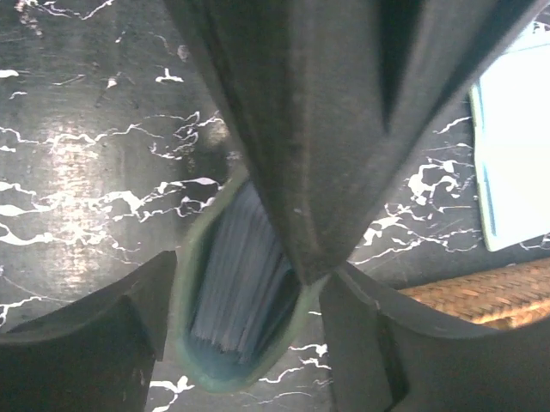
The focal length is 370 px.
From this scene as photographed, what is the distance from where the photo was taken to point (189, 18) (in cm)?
5.5

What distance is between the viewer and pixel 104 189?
228mm

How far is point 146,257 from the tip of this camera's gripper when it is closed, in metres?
0.118

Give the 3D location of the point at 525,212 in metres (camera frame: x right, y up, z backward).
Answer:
(0.201, -0.005, -0.311)

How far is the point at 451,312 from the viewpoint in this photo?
254mm

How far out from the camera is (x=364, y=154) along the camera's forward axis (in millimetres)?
64

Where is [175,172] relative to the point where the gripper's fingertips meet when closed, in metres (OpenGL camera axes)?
(-0.053, 0.042, -0.090)

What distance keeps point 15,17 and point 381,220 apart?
269 mm

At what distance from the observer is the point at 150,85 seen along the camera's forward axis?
227mm

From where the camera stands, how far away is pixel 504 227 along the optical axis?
0.307 m

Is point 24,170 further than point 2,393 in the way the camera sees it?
Yes

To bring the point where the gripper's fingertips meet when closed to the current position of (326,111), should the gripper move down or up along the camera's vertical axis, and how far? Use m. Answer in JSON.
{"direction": "up", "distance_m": 0.034}

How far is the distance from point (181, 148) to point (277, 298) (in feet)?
0.486

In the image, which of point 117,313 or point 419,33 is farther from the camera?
point 117,313

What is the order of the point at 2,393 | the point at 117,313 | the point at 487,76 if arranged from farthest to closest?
the point at 487,76, the point at 117,313, the point at 2,393

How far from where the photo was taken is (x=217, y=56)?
2.10 inches

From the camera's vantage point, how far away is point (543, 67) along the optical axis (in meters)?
0.297

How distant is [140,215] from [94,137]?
0.056 metres

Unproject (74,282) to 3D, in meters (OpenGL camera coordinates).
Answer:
(-0.129, -0.050, -0.230)

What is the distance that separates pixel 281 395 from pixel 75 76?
0.264m

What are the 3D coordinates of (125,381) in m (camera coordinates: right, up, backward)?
(-0.034, -0.040, -0.082)

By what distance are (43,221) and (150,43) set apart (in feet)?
0.421

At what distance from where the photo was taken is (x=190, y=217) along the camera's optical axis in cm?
24.5

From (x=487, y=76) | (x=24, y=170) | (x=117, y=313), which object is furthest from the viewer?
(x=487, y=76)

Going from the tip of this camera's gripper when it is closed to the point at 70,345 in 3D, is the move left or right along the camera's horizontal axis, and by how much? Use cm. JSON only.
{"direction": "left", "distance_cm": 2.1}

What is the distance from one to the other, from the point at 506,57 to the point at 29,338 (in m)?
0.340

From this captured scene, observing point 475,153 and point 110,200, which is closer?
point 110,200
